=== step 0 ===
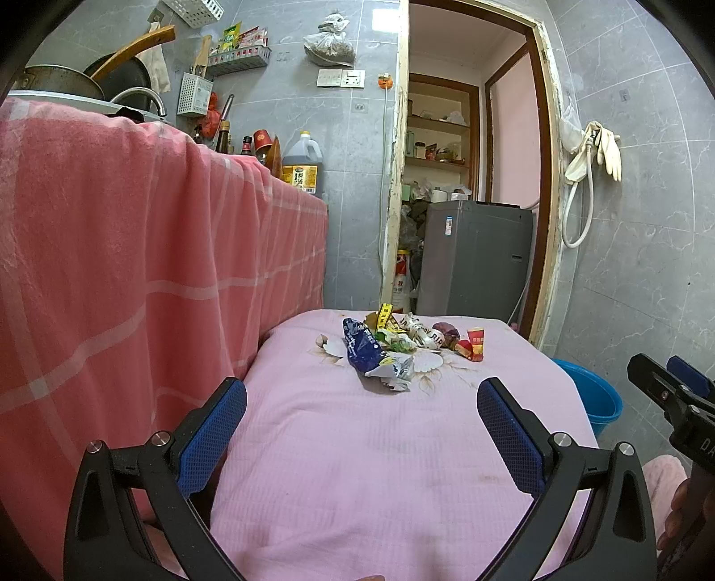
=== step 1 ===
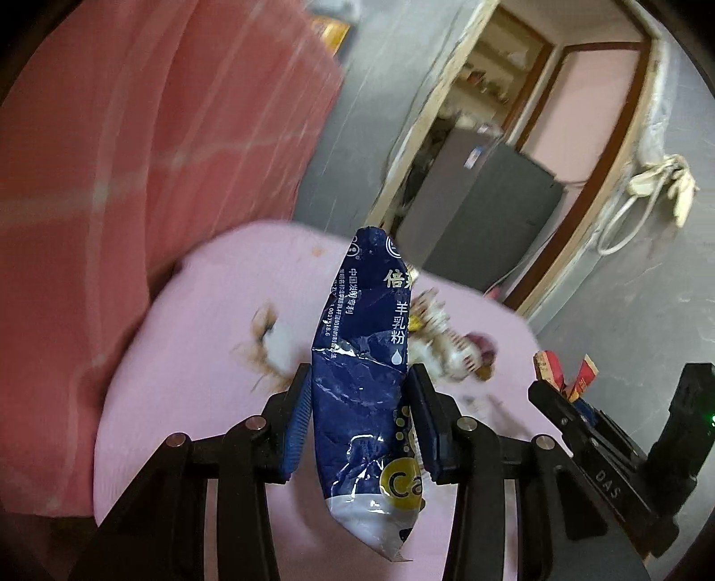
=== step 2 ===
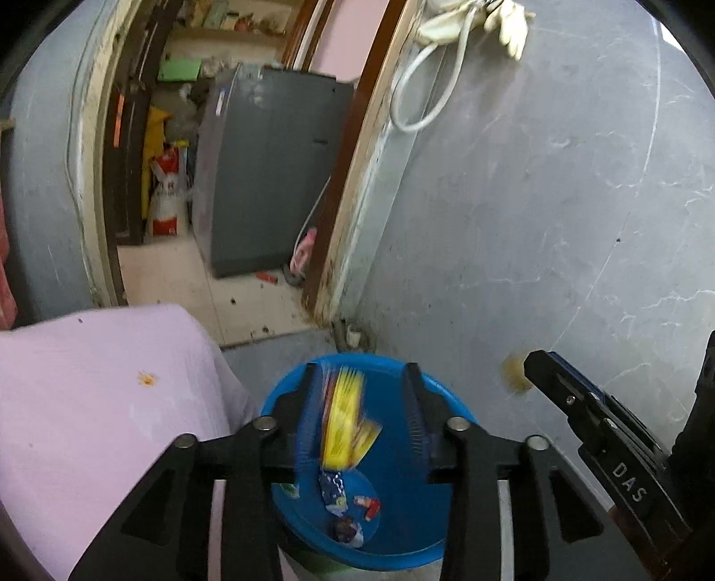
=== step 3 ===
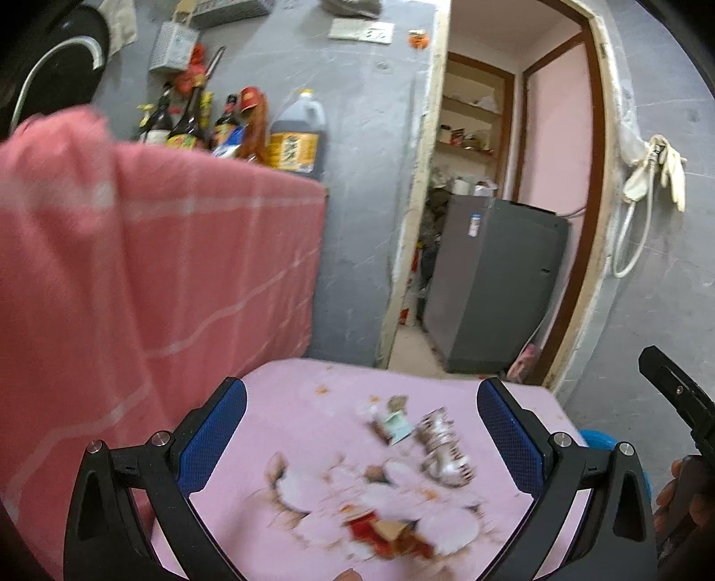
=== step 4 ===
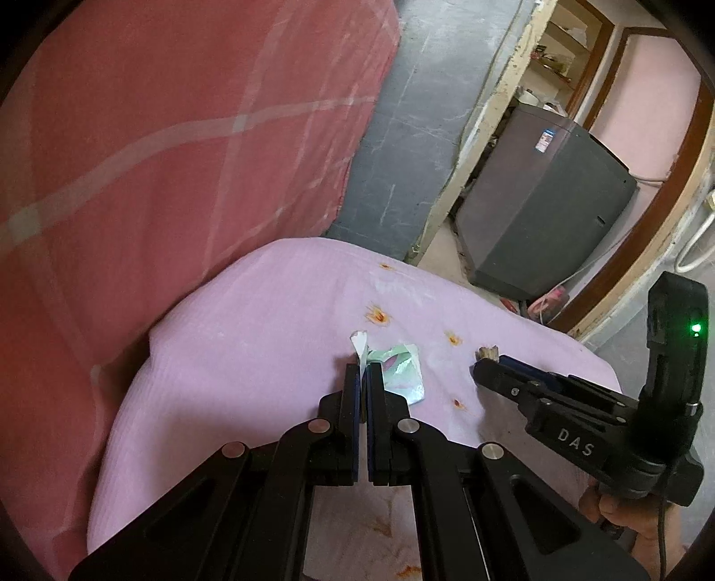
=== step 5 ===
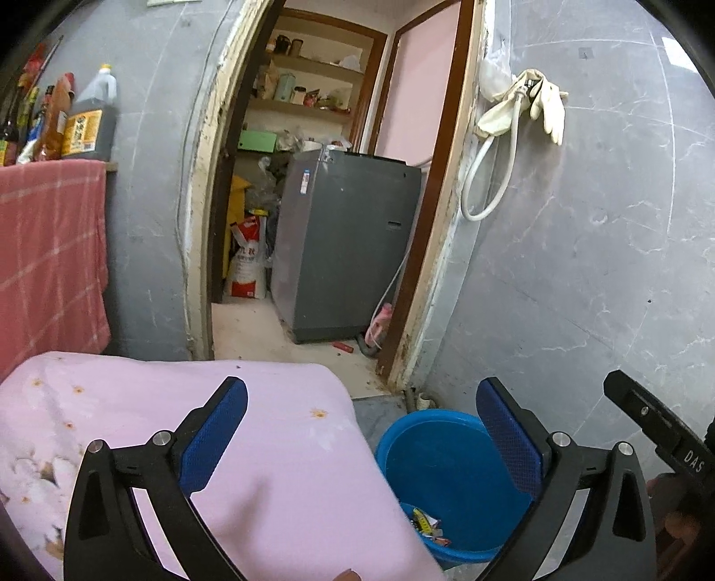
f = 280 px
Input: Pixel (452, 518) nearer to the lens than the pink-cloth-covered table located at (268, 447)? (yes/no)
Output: no
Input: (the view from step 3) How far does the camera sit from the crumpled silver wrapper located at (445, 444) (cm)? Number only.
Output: 22.3
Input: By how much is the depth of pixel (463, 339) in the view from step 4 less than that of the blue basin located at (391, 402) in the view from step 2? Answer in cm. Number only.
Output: 18.7
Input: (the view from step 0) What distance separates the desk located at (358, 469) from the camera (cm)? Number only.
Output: 19.0
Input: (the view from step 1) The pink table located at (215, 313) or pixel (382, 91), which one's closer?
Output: pink table located at (215, 313)
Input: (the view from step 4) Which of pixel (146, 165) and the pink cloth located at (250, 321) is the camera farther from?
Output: pink cloth located at (250, 321)
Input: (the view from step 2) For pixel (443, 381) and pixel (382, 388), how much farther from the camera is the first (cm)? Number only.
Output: 37.2
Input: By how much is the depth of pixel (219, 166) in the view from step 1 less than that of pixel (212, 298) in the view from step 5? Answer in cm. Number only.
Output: 119.4
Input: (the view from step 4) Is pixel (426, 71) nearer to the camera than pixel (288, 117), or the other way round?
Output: pixel (288, 117)
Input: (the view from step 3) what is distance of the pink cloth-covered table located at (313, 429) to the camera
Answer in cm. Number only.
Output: 24.4
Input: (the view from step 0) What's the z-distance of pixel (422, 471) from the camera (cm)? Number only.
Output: 18.7
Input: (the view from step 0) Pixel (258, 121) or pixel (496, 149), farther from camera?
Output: pixel (496, 149)
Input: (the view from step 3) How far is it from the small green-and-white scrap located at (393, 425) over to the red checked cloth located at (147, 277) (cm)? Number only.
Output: 26.6
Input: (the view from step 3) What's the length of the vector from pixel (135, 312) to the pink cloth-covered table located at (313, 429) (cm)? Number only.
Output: 19.2
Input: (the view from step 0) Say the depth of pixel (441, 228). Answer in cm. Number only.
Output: 145.7
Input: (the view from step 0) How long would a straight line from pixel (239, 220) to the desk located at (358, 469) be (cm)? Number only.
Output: 25.1
